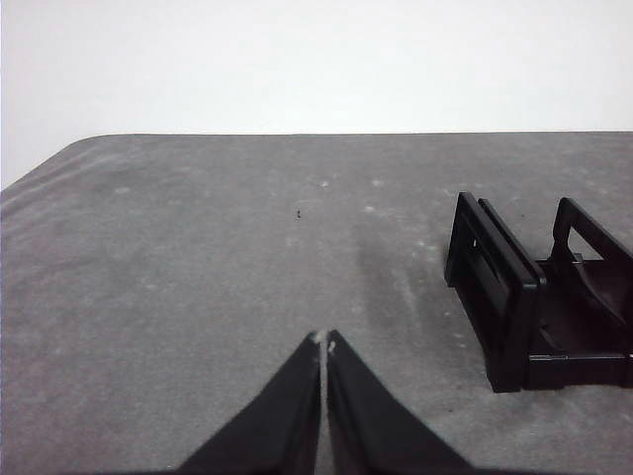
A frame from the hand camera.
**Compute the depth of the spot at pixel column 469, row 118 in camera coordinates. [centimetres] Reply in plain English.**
The z-distance from the camera to the spot at pixel column 469, row 118 is 69.9 centimetres.

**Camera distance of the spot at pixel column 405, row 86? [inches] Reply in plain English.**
The depth of the spot at pixel column 405, row 86 is 26.5 inches.

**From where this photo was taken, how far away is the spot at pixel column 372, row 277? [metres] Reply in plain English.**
The distance from the camera to the spot at pixel column 372, row 277 is 0.376 metres.

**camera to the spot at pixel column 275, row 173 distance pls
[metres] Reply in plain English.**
The z-distance from the camera to the spot at pixel column 275, row 173 is 0.579 metres.

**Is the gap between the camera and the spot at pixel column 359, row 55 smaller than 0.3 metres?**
nope

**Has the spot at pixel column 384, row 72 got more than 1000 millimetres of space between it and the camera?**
nope

